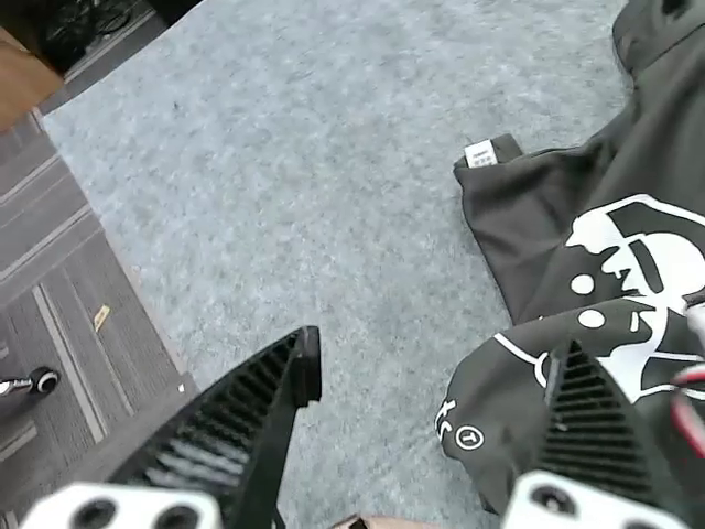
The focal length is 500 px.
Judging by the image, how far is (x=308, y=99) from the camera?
0.35 meters

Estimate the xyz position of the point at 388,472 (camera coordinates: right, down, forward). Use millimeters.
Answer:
(25, 112, 265)

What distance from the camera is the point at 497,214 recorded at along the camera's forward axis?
0.28 meters

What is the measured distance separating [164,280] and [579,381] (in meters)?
0.30

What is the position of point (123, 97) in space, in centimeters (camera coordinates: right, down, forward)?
(-17.9, -13.3, 41.4)

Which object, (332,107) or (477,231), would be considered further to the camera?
(332,107)

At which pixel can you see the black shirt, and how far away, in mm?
(551, 220), 276 mm

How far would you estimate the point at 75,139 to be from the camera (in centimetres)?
41.8

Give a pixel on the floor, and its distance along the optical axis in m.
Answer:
[66, 310], 1.339 m

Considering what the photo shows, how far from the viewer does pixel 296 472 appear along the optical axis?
0.28 m

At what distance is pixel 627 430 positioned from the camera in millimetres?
89

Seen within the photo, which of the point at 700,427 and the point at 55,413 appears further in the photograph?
the point at 55,413

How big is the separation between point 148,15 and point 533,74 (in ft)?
5.64

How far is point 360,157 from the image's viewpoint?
1.069 feet

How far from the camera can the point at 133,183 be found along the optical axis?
38.3 cm

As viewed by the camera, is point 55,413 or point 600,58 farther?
point 55,413

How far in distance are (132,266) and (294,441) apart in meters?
0.17

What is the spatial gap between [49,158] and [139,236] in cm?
141.4

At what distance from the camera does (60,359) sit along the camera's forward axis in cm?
129.7
